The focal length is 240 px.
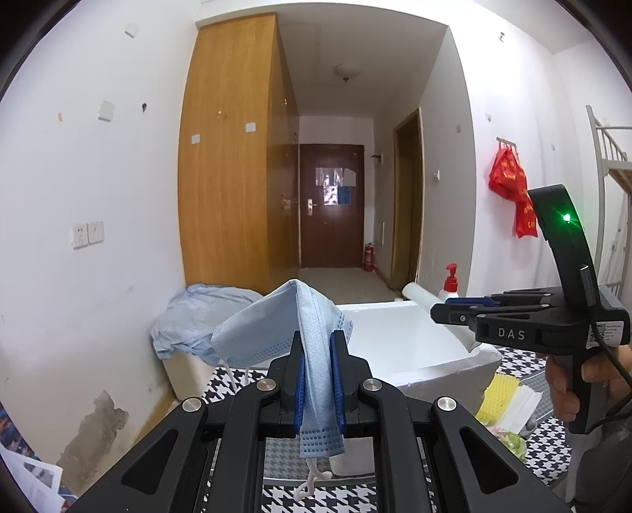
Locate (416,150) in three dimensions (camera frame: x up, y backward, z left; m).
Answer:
(1.294, -2.141, -1.016)

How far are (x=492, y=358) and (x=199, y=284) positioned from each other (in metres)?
1.59

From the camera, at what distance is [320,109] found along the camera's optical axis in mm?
3121

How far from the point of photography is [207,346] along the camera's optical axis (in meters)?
1.01

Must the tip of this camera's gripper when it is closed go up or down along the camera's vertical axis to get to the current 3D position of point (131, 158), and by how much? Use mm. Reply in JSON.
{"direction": "up", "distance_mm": 595}

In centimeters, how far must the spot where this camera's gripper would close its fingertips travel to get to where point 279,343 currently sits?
3.3

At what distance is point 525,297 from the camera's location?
0.16 metres

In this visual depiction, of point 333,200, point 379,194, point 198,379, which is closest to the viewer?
point 198,379

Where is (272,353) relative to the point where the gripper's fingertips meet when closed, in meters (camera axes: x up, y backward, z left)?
(-0.017, -0.021, 0.030)

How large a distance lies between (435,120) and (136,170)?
211.9 cm

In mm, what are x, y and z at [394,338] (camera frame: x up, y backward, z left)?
(-95, -344, -115)

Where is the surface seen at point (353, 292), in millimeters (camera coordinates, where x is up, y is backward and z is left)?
(-218, -3014, -444)

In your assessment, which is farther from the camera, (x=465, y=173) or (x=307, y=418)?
(x=465, y=173)

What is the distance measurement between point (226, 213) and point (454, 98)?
177.5cm

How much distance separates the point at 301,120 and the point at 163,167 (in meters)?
3.06

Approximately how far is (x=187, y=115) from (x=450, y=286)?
66.40 inches

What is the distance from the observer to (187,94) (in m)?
1.10

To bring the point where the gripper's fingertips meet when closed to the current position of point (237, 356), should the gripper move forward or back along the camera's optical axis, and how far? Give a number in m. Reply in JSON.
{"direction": "forward", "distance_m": 0.021}

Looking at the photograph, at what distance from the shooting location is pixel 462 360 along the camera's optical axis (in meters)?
0.20

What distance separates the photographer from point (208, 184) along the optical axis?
4.251 ft

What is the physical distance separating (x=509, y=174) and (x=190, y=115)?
6.671ft

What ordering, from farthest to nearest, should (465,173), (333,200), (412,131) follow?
(333,200) > (412,131) > (465,173)

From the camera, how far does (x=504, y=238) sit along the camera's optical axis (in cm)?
128.2

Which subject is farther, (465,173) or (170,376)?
(465,173)

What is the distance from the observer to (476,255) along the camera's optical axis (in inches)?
51.94

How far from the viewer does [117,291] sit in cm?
80.5

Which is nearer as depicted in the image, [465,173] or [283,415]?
[283,415]
